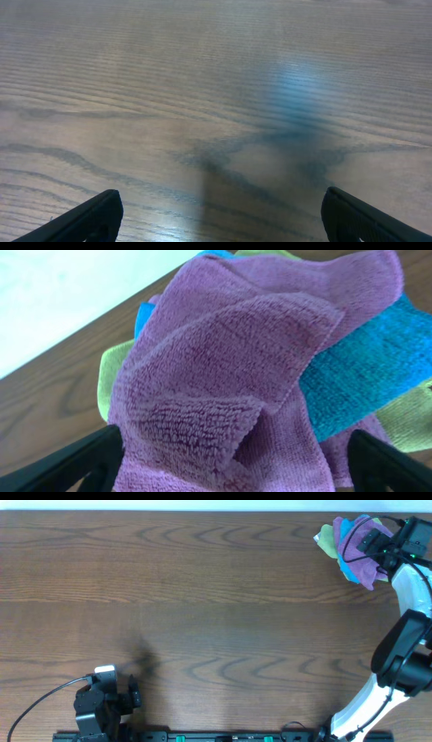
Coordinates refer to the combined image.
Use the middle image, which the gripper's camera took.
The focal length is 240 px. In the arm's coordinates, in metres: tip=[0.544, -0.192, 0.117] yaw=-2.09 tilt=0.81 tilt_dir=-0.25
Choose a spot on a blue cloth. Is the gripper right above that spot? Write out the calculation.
Blue cloth: pixel (375, 367)
Spot straight below the gripper: (233, 446)
Offset right in the picture ≈ 0.069 m
Offset up in the picture ≈ 0.042 m
Picture right, in the arm's axes = (cos(yaw), sin(yaw)) = (cos(-2.09), sin(-2.09)) = (-0.496, -0.868)
Picture up, in the arm's axes = (-sin(yaw), cos(yaw)) = (0.868, -0.496)
Move = offset right × picture right + offset up × picture up = 0.069 × (-0.496, -0.868) + 0.042 × (0.868, -0.496) = (0.002, -0.081) m
New position = tip + move = (0.544, -0.192) + (0.002, -0.081) = (0.546, -0.273) m
Length of the move = √(0.002² + (-0.081)²) = 0.081 m
Lined up (within 0.02 m)? 0.081 ≥ 0.02, so no
